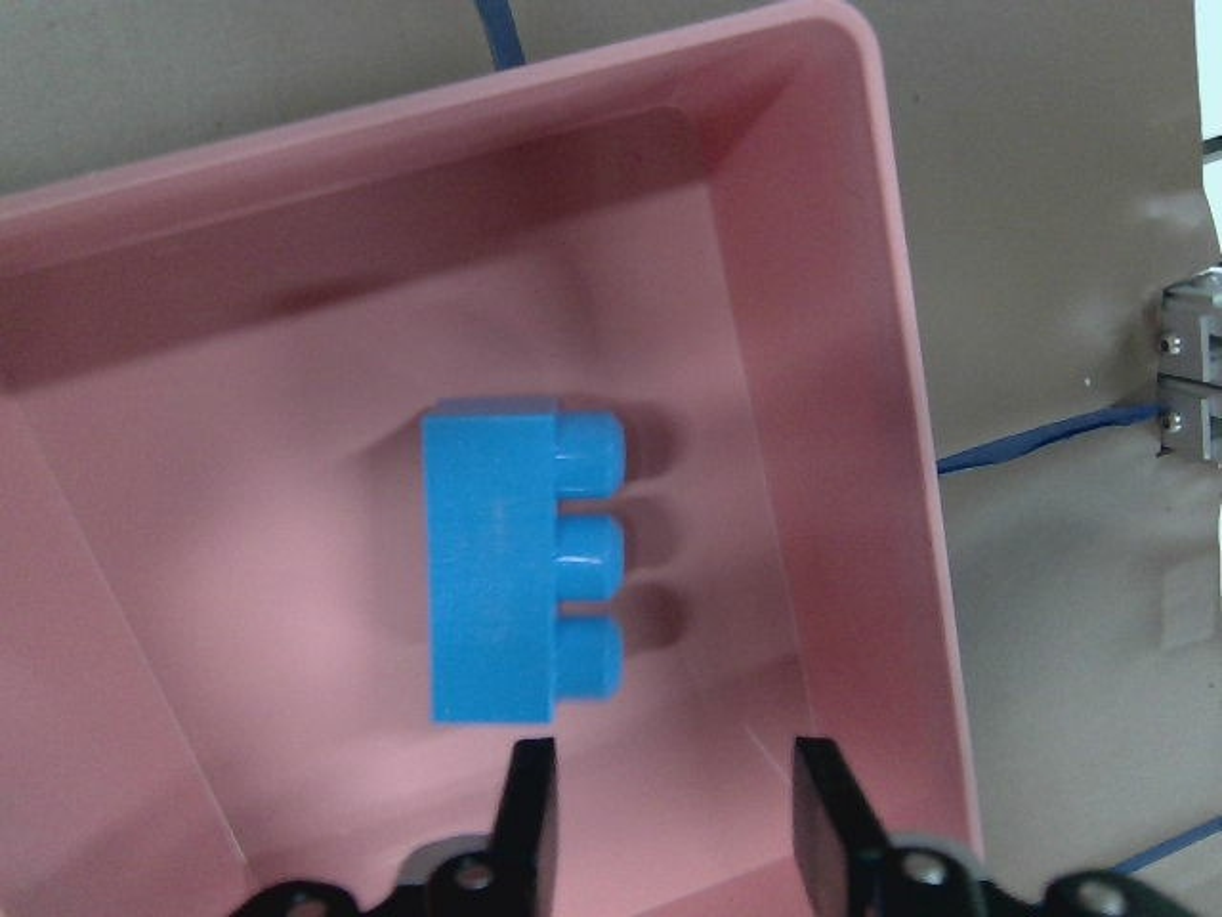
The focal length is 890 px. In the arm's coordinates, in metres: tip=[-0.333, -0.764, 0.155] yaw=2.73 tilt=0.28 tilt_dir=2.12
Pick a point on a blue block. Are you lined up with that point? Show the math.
Blue block: pixel (510, 558)
Going straight down, the gripper lands at: (568, 551)
Gap right in the picture ≈ -0.018 m
Gap up in the picture ≈ 0.000 m
Picture right, in the arm's axes = (cos(yaw), sin(yaw)) = (cos(2.73), sin(2.73)) = (-0.916, 0.400)
Picture up, in the arm's axes = (-sin(yaw), cos(yaw)) = (-0.400, -0.916)
Move = gap right × picture right + gap up × picture up = -0.018 × (-0.916, 0.400) + 0.000 × (-0.400, -0.916) = (0.016, -0.007) m
Target = tip + move = (-0.333, -0.764) + (0.016, -0.007) = (-0.317, -0.771) m
Distance to move = √(0.016² + (-0.007)²) = 0.017 m
Lined up (within 0.02 m)? 0.017 < 0.02, so yes
